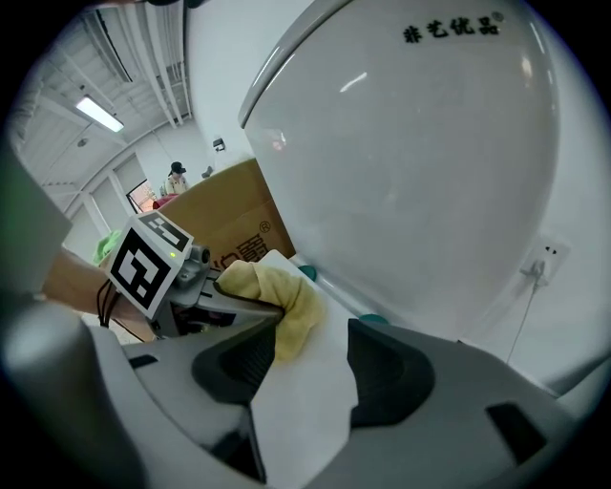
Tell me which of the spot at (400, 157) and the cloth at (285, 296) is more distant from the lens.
The cloth at (285, 296).
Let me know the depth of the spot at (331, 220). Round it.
17 cm.
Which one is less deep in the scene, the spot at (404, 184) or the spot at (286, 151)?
The spot at (404, 184).
